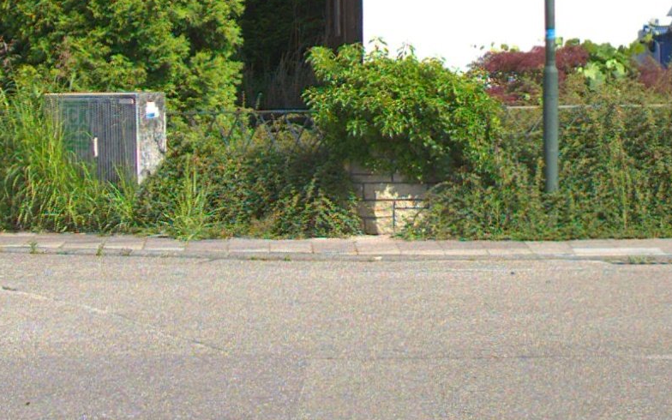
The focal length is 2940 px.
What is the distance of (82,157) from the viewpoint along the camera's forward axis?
2372 cm

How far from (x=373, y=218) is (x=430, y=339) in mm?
7420

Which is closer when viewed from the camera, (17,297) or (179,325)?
(179,325)

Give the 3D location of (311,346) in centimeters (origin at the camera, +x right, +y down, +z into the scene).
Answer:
(-12, 66, 1433)

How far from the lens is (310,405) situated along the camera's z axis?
39.6ft

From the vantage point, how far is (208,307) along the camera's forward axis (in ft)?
55.4

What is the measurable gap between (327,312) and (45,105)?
26.3 feet

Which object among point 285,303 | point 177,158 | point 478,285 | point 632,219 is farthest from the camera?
point 177,158

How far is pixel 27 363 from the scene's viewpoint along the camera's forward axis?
13698 mm

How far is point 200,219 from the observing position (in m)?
22.7

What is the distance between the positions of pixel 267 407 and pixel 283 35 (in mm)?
22402

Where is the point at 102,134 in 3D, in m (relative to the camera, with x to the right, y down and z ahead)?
(-1.89, -0.61, 23.71)

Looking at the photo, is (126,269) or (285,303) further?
(126,269)

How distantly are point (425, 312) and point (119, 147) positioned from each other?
7638 millimetres

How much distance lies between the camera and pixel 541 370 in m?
13.3

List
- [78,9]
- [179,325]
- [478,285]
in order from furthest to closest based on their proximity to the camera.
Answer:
[78,9] > [478,285] > [179,325]

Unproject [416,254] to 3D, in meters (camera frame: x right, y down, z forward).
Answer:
(0.57, 0.31, 20.94)

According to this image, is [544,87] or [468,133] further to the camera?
[544,87]

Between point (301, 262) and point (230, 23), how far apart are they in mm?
8885

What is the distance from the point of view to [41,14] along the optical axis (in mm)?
28870

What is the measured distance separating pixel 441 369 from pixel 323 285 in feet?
16.9

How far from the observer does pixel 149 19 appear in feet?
94.4

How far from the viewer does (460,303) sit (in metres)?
17.1
